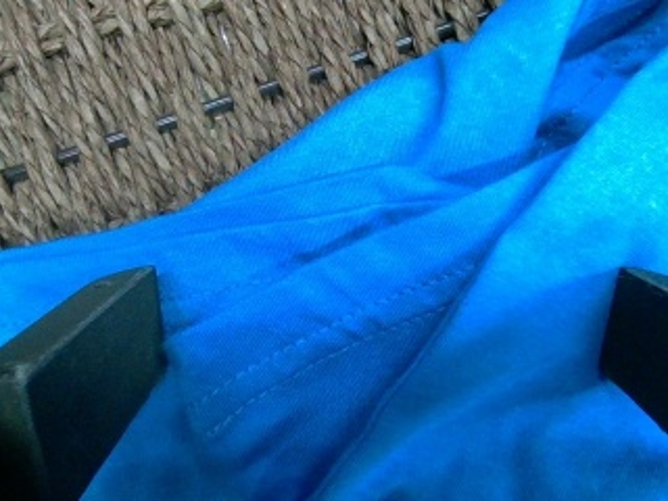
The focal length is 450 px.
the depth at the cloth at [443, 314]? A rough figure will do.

8 cm.

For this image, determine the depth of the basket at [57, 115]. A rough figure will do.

11 cm.

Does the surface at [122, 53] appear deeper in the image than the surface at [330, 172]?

Yes.

